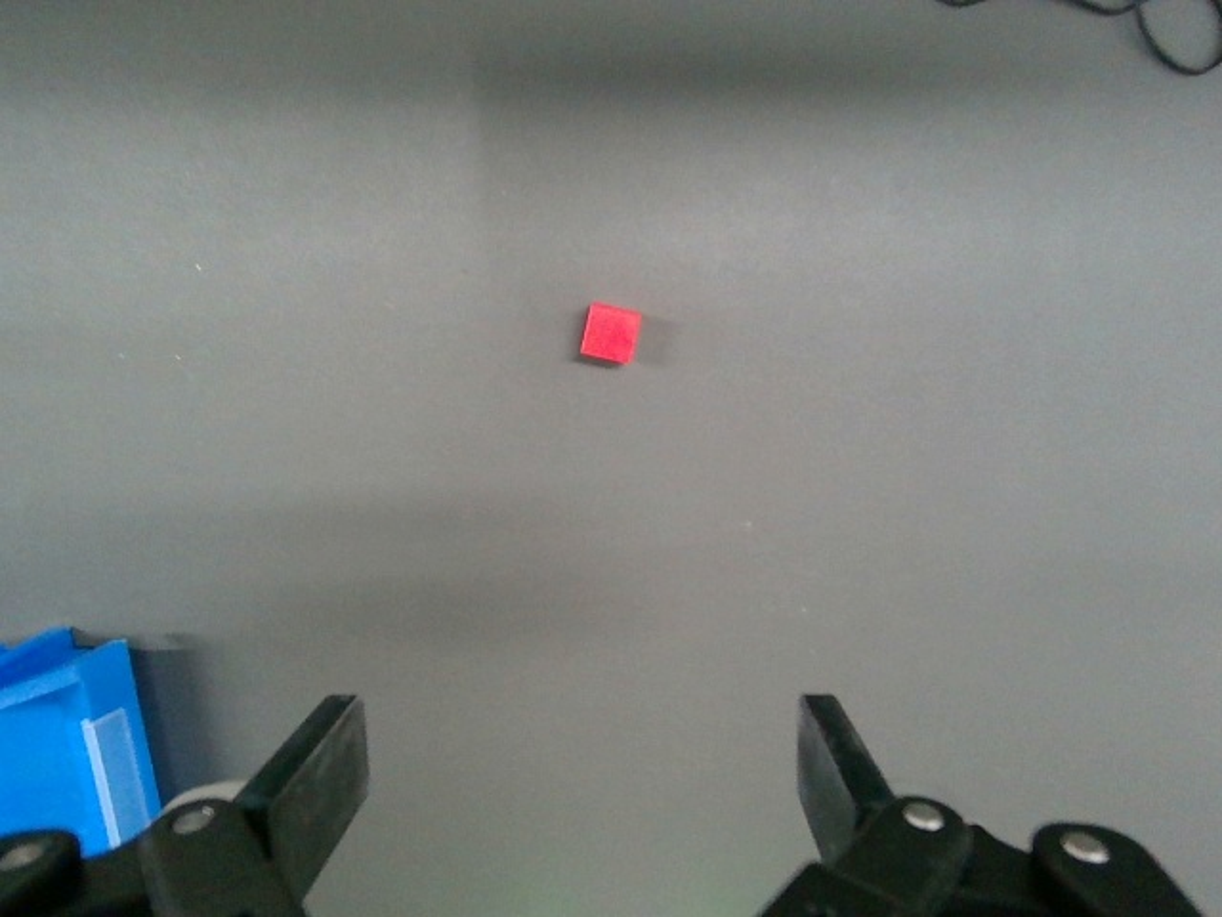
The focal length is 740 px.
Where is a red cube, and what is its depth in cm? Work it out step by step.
Position in the image: (611, 333)
Endpoints: (581, 329), (639, 340)
Size in pixels = √((639 − 581)² + (340 − 329)²) = 59 px
Physical size ≈ 4.3 cm
Depth = focal length × physical size ÷ size in pixels = 740 × 4.3 ÷ 59 = 53.9 cm
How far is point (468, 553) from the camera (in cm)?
58.3
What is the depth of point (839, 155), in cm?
52.0
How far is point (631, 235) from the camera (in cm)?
53.2
